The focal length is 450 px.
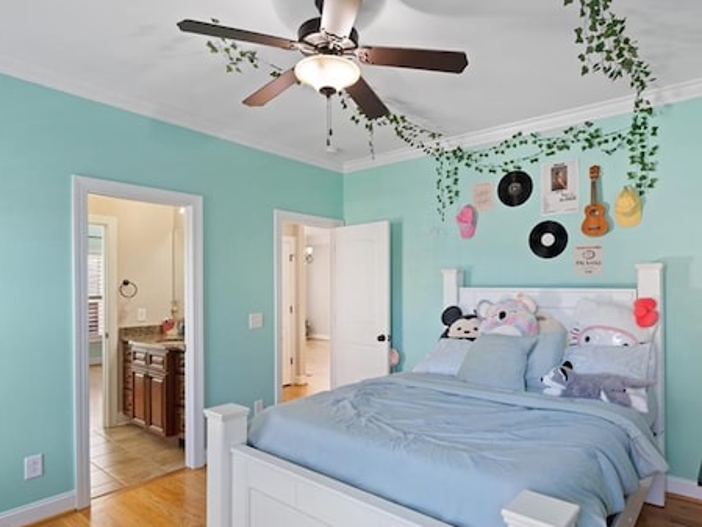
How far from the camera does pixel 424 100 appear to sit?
3205 millimetres

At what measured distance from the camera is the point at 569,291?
320 centimetres

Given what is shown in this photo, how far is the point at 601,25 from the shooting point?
2202 millimetres

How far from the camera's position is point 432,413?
2.14m

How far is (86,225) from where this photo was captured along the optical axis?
299cm

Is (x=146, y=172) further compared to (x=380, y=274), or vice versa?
(x=380, y=274)

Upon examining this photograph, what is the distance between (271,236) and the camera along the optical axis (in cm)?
413

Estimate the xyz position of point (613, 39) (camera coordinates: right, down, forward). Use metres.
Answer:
(1.37, -1.16, 2.33)

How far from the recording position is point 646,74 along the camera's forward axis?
2594 mm

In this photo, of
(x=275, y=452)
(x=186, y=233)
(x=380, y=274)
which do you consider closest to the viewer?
(x=275, y=452)

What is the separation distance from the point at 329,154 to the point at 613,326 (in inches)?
115

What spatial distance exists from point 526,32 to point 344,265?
2728mm

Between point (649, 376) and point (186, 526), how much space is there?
2.83m

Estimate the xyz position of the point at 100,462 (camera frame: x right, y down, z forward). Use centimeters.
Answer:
(-196, 157, 362)

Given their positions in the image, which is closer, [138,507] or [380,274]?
[138,507]

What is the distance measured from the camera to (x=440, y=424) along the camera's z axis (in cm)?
198

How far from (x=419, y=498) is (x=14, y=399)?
2.45 metres

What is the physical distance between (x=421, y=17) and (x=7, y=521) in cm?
350

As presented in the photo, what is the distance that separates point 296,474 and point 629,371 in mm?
1959

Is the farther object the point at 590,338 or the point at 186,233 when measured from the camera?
the point at 186,233

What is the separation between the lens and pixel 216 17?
2267 mm

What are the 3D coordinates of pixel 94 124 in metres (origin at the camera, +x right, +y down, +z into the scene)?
(-1.65, -0.90, 3.08)

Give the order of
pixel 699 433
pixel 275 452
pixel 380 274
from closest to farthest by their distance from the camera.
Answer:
pixel 275 452, pixel 699 433, pixel 380 274
